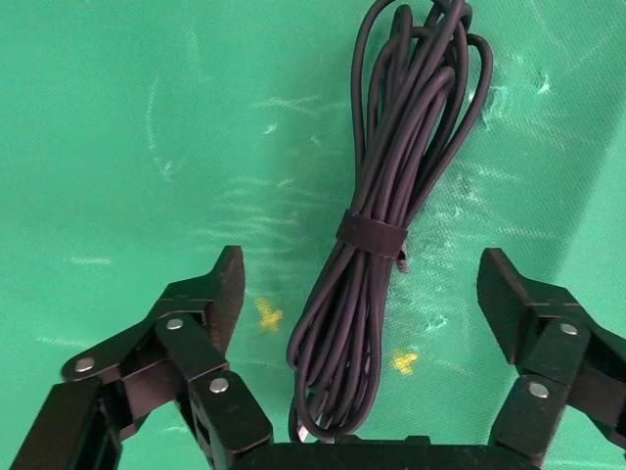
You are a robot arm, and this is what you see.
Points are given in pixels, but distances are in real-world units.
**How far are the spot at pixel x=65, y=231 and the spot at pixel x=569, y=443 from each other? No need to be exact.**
around 24 centimetres

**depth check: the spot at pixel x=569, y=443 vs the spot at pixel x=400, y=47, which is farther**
the spot at pixel x=569, y=443

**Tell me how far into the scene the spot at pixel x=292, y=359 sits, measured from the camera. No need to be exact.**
around 17 centimetres

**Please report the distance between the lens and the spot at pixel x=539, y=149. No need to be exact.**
around 16 centimetres

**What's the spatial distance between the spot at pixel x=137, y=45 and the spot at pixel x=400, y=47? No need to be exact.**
around 10 centimetres

